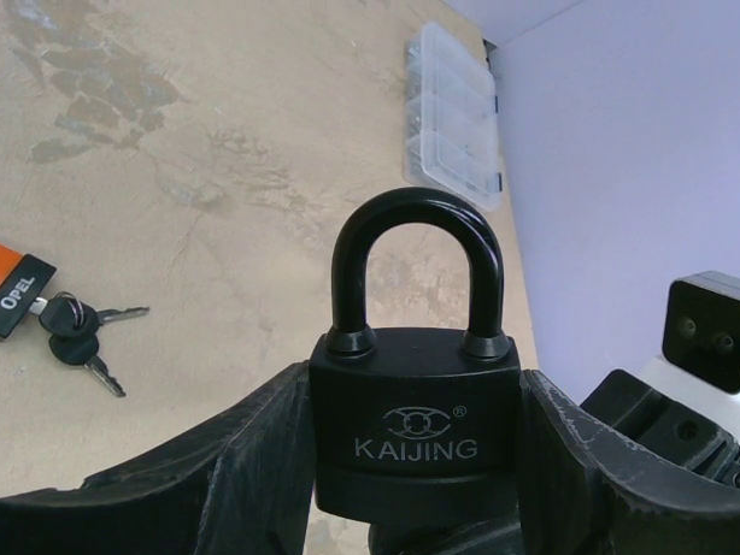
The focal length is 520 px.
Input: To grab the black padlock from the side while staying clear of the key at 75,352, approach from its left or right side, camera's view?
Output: Right.
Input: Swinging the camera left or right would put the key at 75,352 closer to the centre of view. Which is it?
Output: Left.
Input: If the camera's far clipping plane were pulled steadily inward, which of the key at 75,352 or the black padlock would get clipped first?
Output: The key.
